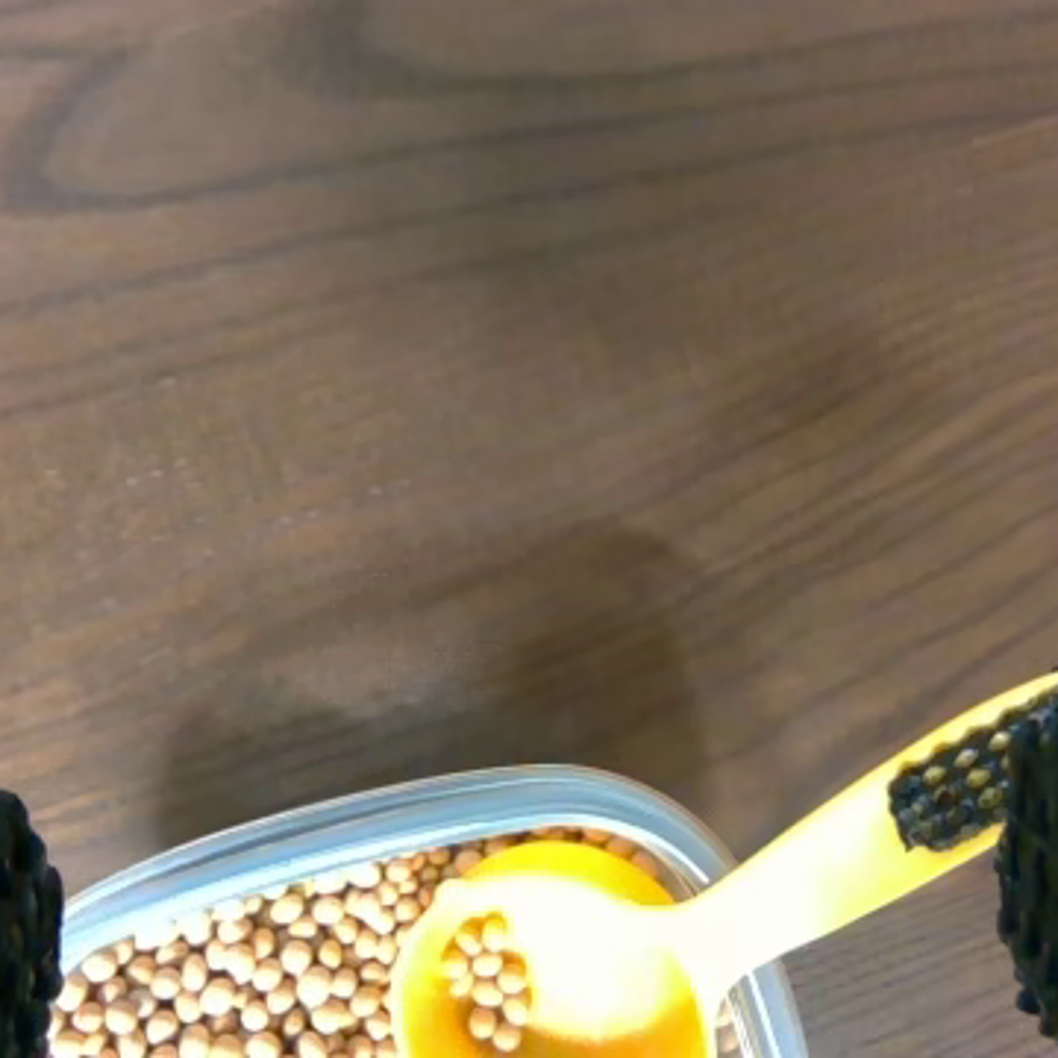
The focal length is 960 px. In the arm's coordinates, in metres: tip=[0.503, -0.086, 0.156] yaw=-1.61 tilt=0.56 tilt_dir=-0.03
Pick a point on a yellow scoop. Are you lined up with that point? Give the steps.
Yellow scoop: at (636, 956)
Where the gripper would land: (498, 767)
Gap right in the image ≈ 0.026 m
Gap up in the image ≈ -0.034 m
Image right, in the arm's axes = (cos(yaw), sin(yaw)) = (cos(-1.61), sin(-1.61)) = (-0.039, -0.999)
Image up, in the arm's axes = (-sin(yaw), cos(yaw)) = (0.999, -0.039)
Move = gap right * image right + gap up * image up = 0.026 * (-0.039, -0.999) + (-0.034) * (0.999, -0.039) = (-0.035, -0.025) m
New position = tip + move = (0.503, -0.086) + (-0.035, -0.025) = (0.468, -0.111) m
Length of the move = sqrt((-0.035)^2 + (-0.025)^2) = 0.043 m
Lined up (within 0.02 m)? 0.043 >= 0.02, so no
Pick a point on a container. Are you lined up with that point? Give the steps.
Container: at (448, 809)
Where the gripper would land: (498, 767)
Gap right in the image ≈ -0.010 m
Gap up in the image ≈ -0.007 m
Image right, in the arm's axes = (cos(yaw), sin(yaw)) = (cos(-1.61), sin(-1.61)) = (-0.039, -0.999)
Image up, in the arm's axes = (-sin(yaw), cos(yaw)) = (0.999, -0.039)
Move = gap right * image right + gap up * image up = -0.010 * (-0.039, -0.999) + (-0.007) * (0.999, -0.039) = (-0.007, 0.010) m
New position = tip + move = (0.503, -0.086) + (-0.007, 0.010) = (0.496, -0.076) m
Length of the move = sqrt((-0.007)^2 + 0.010^2) = 0.012 m
Lined up (within 0.02 m)? 0.012 < 0.02, so yes
